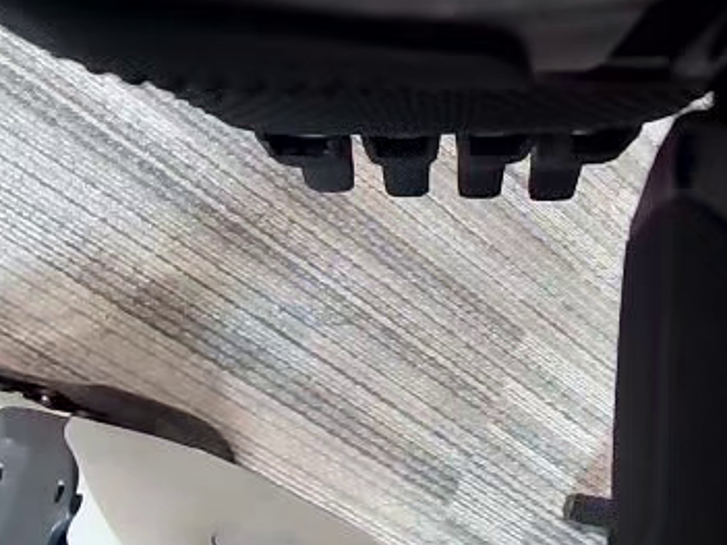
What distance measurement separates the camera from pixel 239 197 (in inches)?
16.65

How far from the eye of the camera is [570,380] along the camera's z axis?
0.490 meters

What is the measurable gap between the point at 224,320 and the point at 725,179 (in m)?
0.388

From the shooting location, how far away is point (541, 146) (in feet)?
0.324

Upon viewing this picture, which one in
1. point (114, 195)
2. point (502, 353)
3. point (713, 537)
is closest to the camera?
point (713, 537)

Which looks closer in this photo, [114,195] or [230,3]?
[230,3]

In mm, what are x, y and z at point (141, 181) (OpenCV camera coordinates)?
(-138, -58, 408)

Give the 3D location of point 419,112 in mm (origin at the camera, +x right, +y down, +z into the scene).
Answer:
(6, -18, 68)

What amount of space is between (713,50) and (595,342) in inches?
19.28

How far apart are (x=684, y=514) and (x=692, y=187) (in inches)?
1.10

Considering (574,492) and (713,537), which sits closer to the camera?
(713,537)

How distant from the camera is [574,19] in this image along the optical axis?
0.046 meters

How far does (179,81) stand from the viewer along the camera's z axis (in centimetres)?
6.5

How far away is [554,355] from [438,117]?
451 millimetres

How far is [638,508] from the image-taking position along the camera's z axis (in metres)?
0.061

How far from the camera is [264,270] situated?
42.3 centimetres

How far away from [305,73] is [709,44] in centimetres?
3.5

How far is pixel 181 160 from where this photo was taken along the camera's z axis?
415 millimetres

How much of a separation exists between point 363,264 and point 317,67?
38.9cm

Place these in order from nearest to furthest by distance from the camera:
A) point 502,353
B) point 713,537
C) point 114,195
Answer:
1. point 713,537
2. point 114,195
3. point 502,353

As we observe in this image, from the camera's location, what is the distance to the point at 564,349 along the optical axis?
0.491 m

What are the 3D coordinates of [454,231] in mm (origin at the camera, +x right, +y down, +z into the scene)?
(70, -32, 470)

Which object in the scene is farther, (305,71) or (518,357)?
(518,357)
